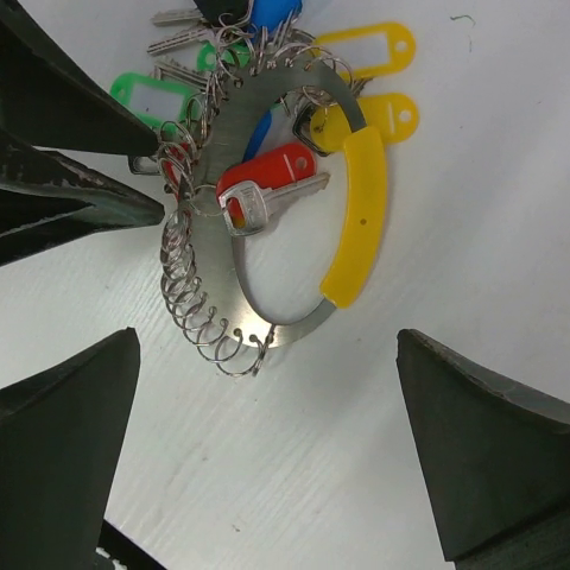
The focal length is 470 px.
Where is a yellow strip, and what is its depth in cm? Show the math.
Pixel: (346, 279)
Edge pixels: (343, 308), (372, 128)
Size in pixels = √((372 − 343)² + (308 − 128)²) = 182 px
Real size ≈ 8.2 cm
Depth = focal length × real size ÷ size in pixels = 470 × 8.2 ÷ 182 = 21.2 cm
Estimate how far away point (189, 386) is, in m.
0.236
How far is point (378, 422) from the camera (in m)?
0.221
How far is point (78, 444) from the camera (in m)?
0.103
